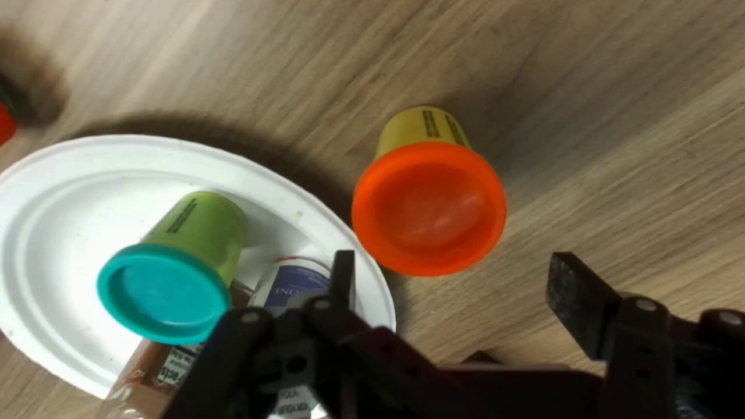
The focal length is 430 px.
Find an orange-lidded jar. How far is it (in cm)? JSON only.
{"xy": [429, 203], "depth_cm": 13.9}
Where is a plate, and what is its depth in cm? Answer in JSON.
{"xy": [53, 255], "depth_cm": 22.6}
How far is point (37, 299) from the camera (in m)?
0.235
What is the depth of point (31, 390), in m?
0.314
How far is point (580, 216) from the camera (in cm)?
20.3
